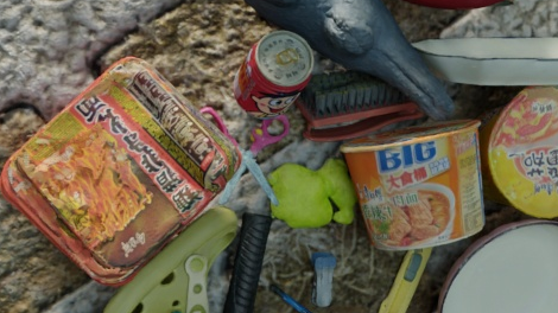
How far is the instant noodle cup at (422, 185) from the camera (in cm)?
113.6
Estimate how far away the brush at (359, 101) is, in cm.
117.1
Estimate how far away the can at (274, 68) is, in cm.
111.1
